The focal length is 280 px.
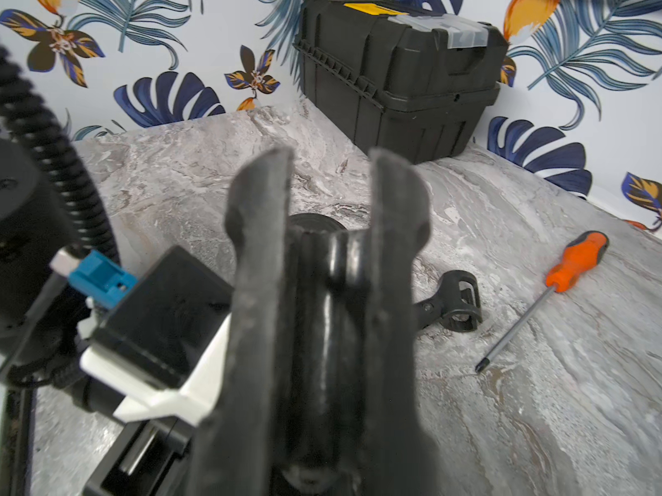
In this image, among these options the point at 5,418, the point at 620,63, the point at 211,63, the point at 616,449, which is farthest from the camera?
the point at 211,63

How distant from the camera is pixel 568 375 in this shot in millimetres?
268

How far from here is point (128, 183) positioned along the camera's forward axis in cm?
39.8

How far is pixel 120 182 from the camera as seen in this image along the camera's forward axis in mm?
400

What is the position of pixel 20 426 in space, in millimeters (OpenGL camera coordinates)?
(-233, -125, -196)

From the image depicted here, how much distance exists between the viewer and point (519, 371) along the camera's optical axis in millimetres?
265

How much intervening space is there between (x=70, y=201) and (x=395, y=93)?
41.0 centimetres

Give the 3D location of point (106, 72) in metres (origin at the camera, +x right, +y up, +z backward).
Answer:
(-0.420, 0.305, -0.487)

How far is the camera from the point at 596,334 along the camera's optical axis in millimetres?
302

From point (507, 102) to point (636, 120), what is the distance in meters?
0.185

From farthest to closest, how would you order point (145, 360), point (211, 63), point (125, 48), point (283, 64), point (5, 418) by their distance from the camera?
1. point (283, 64)
2. point (211, 63)
3. point (125, 48)
4. point (5, 418)
5. point (145, 360)

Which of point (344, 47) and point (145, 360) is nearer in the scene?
point (145, 360)

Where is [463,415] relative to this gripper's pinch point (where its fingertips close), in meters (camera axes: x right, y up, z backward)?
(0.112, -0.078, -0.138)

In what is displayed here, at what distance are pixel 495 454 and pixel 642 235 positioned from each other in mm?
410

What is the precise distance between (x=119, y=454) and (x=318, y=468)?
0.355 ft

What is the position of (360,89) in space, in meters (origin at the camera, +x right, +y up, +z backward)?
(0.046, 0.242, -0.452)

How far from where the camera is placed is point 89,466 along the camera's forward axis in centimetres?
18.6

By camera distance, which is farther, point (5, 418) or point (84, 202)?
point (5, 418)

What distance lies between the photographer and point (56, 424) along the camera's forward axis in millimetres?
199

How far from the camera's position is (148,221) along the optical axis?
1.145 feet

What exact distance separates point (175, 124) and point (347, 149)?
0.348m

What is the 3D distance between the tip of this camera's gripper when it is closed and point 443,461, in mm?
174

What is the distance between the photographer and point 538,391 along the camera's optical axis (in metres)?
0.255

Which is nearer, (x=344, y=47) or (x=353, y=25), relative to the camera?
(x=353, y=25)

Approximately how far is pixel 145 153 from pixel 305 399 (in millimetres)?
537

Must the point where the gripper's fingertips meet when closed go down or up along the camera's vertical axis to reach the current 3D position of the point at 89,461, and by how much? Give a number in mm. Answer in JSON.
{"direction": "down", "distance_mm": 91}

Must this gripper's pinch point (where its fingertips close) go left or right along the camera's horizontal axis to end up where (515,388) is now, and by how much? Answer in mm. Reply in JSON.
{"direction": "right", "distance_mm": 165}
